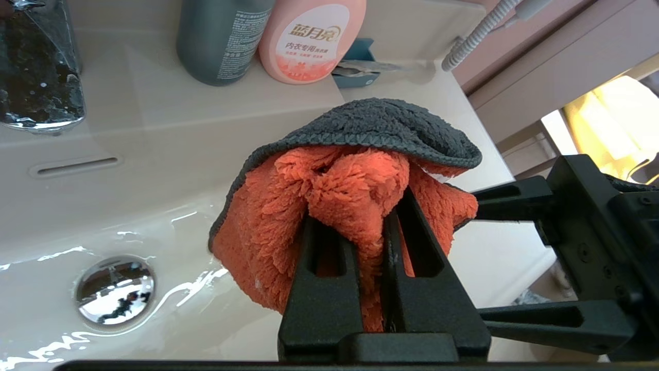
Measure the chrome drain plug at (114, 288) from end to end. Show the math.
Real size ≈ 7.2 cm
Endpoints: (112, 258), (118, 324)
Apparent size = sqrt((118 - 112)^2 + (324 - 258)^2) = 66 px
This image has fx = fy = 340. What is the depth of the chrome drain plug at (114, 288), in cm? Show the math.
Depth = focal length * real size / apparent size = 340 * 7.2 / 66 = 37.1 cm
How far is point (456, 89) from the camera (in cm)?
69.3
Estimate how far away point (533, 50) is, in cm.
86.9
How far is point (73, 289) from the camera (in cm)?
36.0
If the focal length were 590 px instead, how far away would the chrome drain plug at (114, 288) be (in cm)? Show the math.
Depth = focal length * real size / apparent size = 590 * 7.2 / 66 = 64.4 cm
